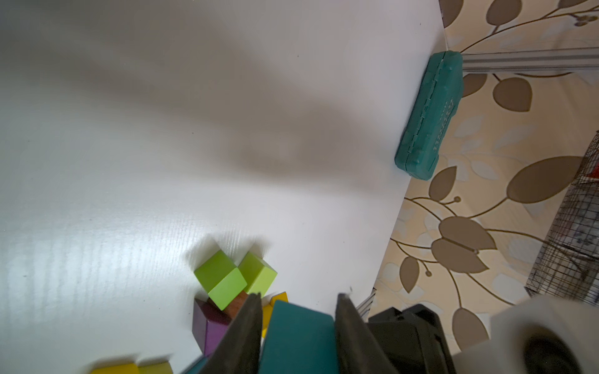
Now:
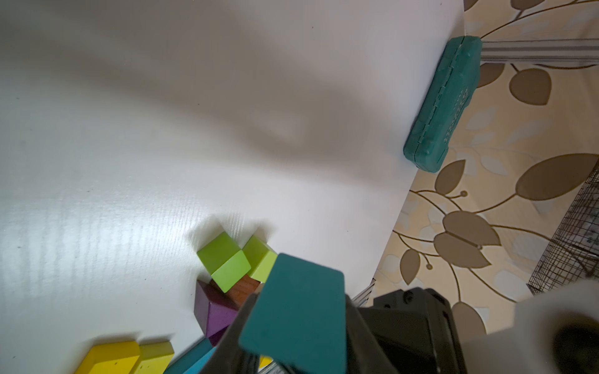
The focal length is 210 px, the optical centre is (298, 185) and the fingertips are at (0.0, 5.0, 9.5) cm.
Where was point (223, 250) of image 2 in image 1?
[219, 268]
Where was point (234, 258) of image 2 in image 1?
[230, 276]
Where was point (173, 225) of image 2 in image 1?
[171, 247]
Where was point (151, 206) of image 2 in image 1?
[149, 229]
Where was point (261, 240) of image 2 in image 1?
[257, 256]
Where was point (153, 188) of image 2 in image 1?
[151, 212]
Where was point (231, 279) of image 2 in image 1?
[227, 296]
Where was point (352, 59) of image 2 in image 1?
[338, 79]
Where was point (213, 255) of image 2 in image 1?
[210, 274]
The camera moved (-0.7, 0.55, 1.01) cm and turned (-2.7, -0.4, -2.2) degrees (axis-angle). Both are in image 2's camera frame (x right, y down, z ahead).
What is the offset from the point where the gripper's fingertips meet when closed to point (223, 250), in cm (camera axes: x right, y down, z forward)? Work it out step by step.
Match in image 1: (219, 268)
Lens distortion: small
Corrected for the turn = (219, 268) rotated by (2.7, 0.4, 2.2) degrees = (219, 254)
Disparity in x = 219 - 223 = -4 px, too small to triangulate
Estimated depth: about 18.2 cm
Right of the camera: about -6.6 cm
Down from the camera: about 5.2 cm
Offset = (right, down, depth) - fingertips = (-6.6, 5.2, 18.2) - (0.0, 5.0, 9.5) = (-6.6, 0.2, 8.7) cm
If I closed now, would that point be between the fingertips? no
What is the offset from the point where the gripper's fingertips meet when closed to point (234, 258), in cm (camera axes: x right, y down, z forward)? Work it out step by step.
Match in image 1: (230, 276)
Lens distortion: small
Corrected for the turn = (230, 276) rotated by (2.7, 0.4, 2.2) degrees = (230, 262)
Disparity in x = 230 - 234 = -4 px, too small to triangulate
Estimated depth: about 17.8 cm
Right of the camera: about -5.5 cm
Down from the camera: about 5.8 cm
Offset = (right, down, depth) - fingertips = (-5.5, 5.8, 17.8) - (0.0, 5.0, 9.5) = (-5.5, 0.8, 8.3) cm
If I closed now, would that point be between the fingertips? no
